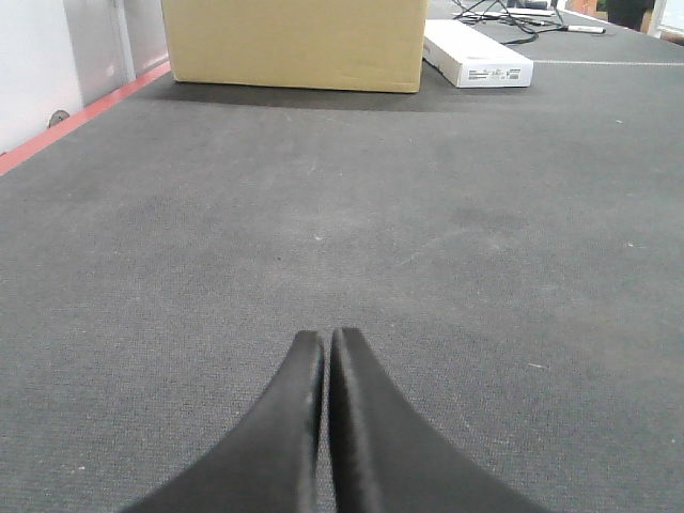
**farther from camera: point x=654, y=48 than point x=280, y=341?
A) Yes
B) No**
A)

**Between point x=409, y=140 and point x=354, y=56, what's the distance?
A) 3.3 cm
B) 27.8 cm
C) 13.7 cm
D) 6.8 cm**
B)

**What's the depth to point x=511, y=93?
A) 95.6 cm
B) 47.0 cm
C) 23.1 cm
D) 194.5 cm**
A)

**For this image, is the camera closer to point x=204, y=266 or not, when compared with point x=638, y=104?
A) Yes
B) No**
A)

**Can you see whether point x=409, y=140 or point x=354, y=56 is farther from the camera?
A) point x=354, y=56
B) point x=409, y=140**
A)

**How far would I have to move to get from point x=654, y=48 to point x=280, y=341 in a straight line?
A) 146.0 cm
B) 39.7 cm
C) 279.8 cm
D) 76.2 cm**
A)

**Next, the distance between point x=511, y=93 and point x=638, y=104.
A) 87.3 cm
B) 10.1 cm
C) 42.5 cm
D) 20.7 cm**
D)

